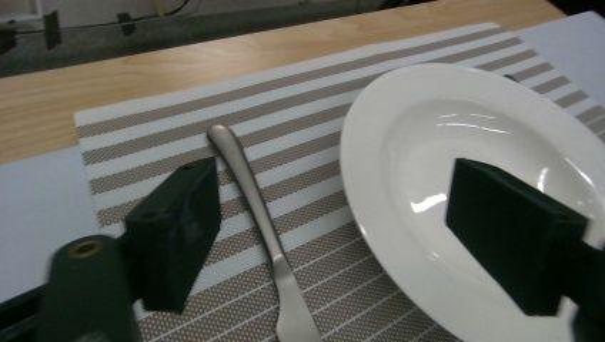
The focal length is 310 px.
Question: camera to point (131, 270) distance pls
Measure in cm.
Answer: 6.5 cm

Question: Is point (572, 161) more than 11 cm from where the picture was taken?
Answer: yes

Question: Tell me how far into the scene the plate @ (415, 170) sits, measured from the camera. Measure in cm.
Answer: 22.4 cm

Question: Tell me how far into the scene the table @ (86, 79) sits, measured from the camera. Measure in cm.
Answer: 25.4 cm

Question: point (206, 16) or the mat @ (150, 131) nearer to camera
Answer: the mat @ (150, 131)

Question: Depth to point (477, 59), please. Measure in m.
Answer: 0.327 m

